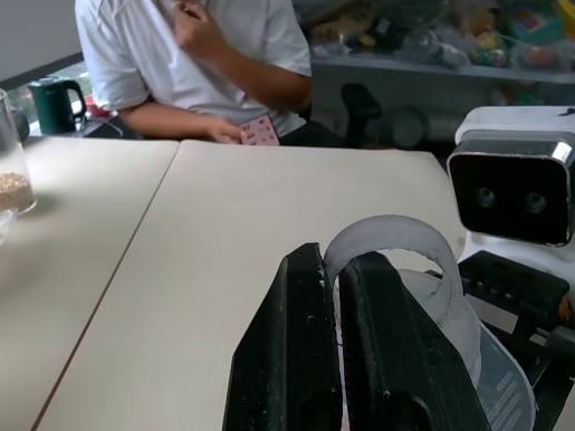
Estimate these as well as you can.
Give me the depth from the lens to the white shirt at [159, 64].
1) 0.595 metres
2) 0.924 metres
2)
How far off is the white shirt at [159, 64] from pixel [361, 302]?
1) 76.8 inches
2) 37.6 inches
2)
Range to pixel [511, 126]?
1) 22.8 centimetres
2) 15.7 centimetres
2)
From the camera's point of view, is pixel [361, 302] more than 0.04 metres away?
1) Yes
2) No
1)
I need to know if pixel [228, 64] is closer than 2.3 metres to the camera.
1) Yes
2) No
1)
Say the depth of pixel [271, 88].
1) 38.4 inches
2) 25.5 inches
1)
